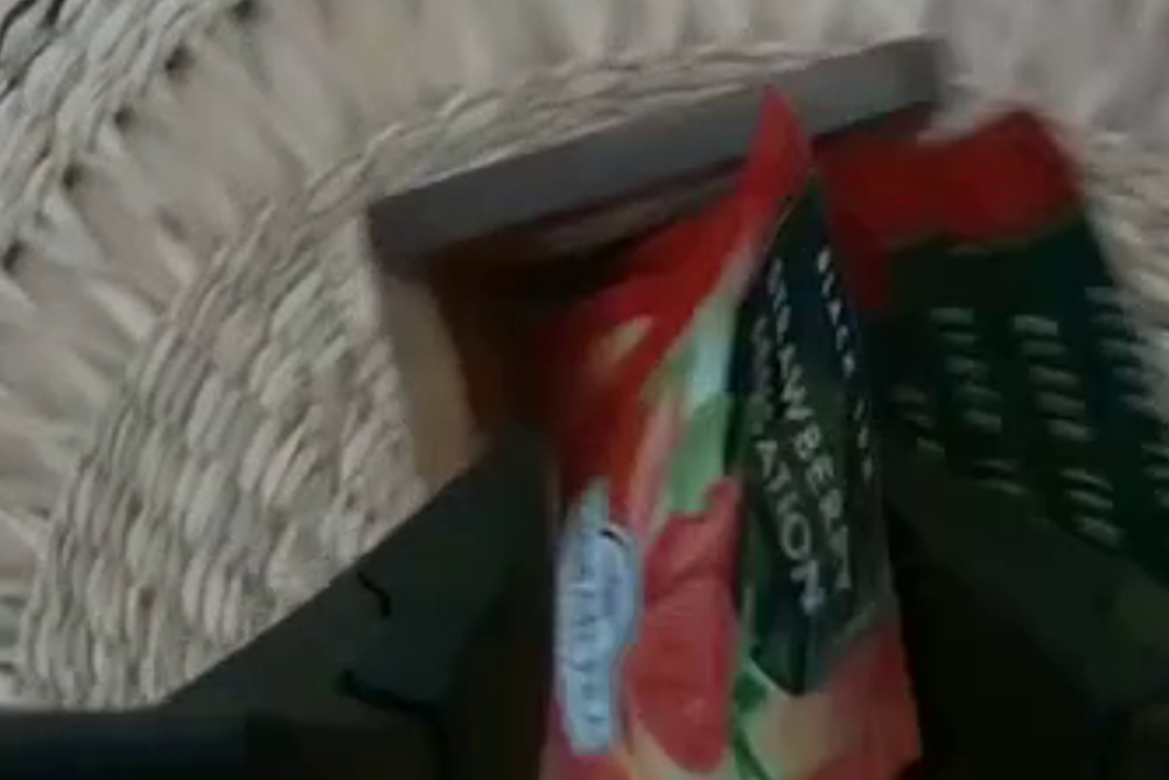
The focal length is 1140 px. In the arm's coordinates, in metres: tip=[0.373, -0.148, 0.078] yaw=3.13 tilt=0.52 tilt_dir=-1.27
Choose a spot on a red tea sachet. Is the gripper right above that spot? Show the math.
Red tea sachet: at (733, 715)
Going straight down, the gripper lands at: (732, 449)
Offset right in the image ≈ 0.005 m
Offset up in the image ≈ -0.017 m
Image right, in the arm's axes = (cos(yaw), sin(yaw)) = (cos(3.13), sin(3.13)) = (-1.000, 0.012)
Image up, in the arm's axes = (-sin(yaw), cos(yaw)) = (-0.012, -1.000)
Move = offset right · image right + offset up · image up = 0.005 · (-1.000, 0.012) + (-0.017) · (-0.012, -1.000) = (-0.005, 0.017) m
New position = tip + move = (0.373, -0.148) + (-0.005, 0.017) = (0.368, -0.131) m
Distance to move = √((-0.005)² + 0.017²) = 0.018 m
Lined up (within 0.02 m)? 0.018 < 0.02, so yes
